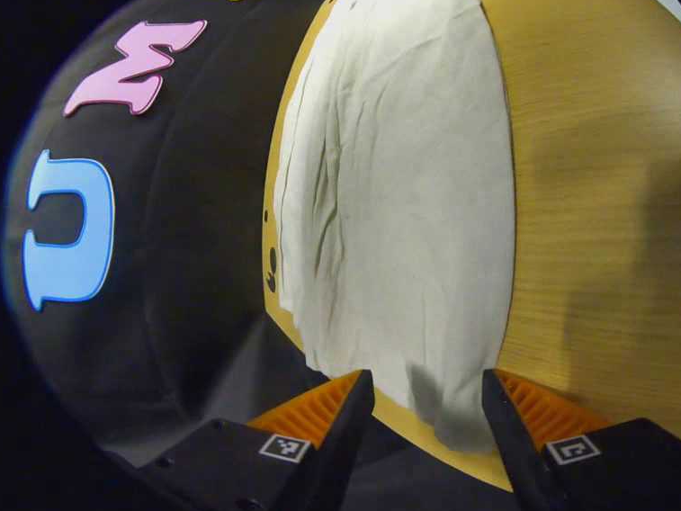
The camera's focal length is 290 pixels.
[request] what is distance of the light wood-grain counter located at <631, 216> to the camera
Answer in millimetres. Answer in a sentence.
[reply] The depth is 66 mm.
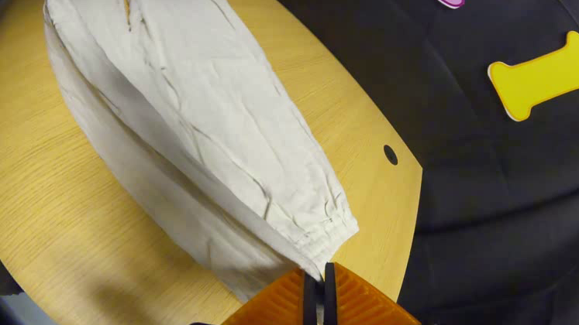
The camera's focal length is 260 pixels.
[request] what is distance of the spot at <408, 67> to the camera
Answer in millimetres. Answer in a sentence.
[reply] The depth is 511 mm.
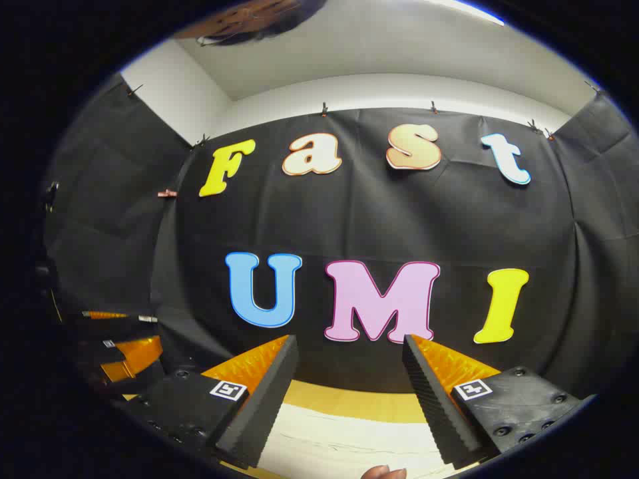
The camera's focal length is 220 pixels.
[request] what is distance of the spot at <471, 149> to the camera
Answer in millimetres. Answer in a sentence.
[reply] The depth is 569 mm.
